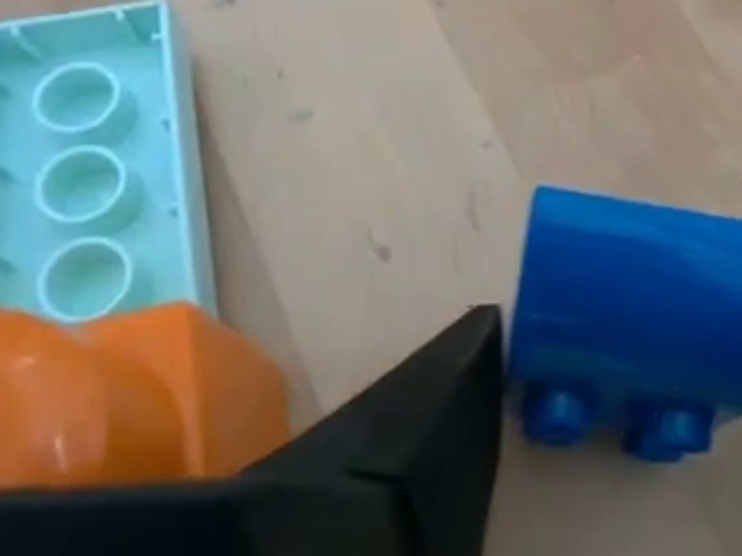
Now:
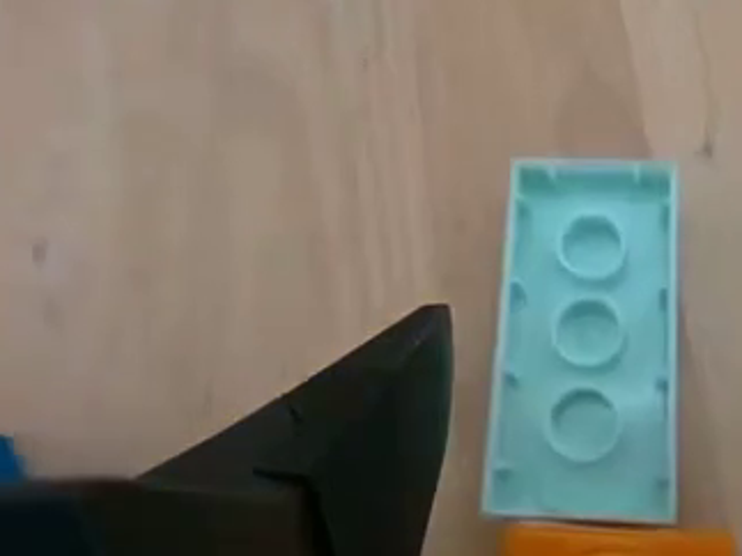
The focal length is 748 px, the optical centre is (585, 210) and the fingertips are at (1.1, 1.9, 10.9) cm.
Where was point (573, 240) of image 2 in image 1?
[62, 104]
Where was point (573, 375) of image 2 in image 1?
[68, 234]
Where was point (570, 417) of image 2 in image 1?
[71, 282]
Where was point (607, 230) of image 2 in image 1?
[102, 86]
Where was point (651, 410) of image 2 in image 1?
[169, 242]
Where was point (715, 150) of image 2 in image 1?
out of view
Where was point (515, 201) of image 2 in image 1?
out of view
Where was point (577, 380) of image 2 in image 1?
[75, 238]
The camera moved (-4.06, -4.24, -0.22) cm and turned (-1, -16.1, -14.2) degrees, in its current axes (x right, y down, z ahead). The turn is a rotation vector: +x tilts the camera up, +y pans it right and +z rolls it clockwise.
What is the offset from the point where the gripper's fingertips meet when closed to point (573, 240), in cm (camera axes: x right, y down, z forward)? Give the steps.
Same point in image 1: (62, 104)
Lens distortion: small
Without the rotation = (62, 104) rotated by (1, 16.1, 14.2) degrees = (363, 20)
Parallax in y = 20 - 240 = -220 px
Pixels from centre = 20 - 210 = -190 px
Depth = (focal length * move down - pixels from centre * move ahead) / parallax = (748 * (-4.24) - (-190) * (-0.22)) / (-220) = (-3171.52 - 41.8) / (-220) = -3213.32 / (-220) = 14.6 cm
Right of the camera = (x - centre x) * depth / focal length = (573 - 585) * 14.6 / 748 = -0.2 cm
Down from the camera = (y - centre y) * depth / focal length = (240 - 210) * 14.6 / 748 = 0.6 cm
From the fingertips = (right, down, depth) - fingertips = (-0.2, 0.6, 14.6) - (1.1, 1.9, 10.9) = (-1.3, -1.3, 3.7) cm
Between the fingers? no
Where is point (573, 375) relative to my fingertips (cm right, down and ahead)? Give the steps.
Same point in image 1: (68, 234)
Lens distortion: small
Without the rotation = (68, 234) rotated by (1, 16.1, 14.2) degrees = (342, 132)
Parallax in y = 132 - 375 = -243 px
Pixels from centre = 132 - 210 = -78 px
Depth = (focal length * move down - pixels from centre * move ahead) / parallax = (748 * (-4.24) - (-78) * (-0.22)) / (-243) = (-3171.52 - 17.16) / (-243) = -3188.68 / (-243) = 13.1 cm
Right of the camera = (x - centre x) * depth / focal length = (573 - 585) * 13.1 / 748 = -0.2 cm
Down from the camera = (y - centre y) * depth / focal length = (375 - 210) * 13.1 / 748 = 2.9 cm
From the fingertips = (right, down, depth) - fingertips = (-0.2, 2.9, 13.1) - (1.1, 1.9, 10.9) = (-1.3, 1.0, 2.2) cm
Between the fingers? no
